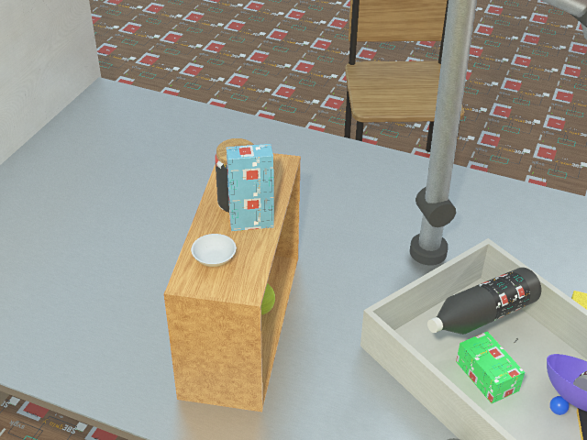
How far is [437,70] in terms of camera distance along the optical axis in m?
3.546

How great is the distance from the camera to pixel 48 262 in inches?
84.83

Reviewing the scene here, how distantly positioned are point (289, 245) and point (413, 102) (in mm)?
1416

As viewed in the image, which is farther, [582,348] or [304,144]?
[304,144]

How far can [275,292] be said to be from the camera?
6.799 ft

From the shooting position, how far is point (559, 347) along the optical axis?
1.957 meters

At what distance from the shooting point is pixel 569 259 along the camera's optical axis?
7.170 feet

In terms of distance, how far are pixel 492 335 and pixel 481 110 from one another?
2358 millimetres

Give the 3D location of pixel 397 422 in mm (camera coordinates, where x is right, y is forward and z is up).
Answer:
(221, 1800, -429)

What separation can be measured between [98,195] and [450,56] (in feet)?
3.544

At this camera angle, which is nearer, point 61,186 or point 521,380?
point 521,380

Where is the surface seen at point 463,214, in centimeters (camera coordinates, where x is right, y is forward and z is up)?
(46.4, 231.5, 1.4)

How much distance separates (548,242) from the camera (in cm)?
223.5

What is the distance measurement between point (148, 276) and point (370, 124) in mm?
2146

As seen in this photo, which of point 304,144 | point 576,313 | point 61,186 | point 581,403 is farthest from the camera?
point 304,144

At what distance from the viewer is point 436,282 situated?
6.535 feet

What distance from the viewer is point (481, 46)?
4.627m
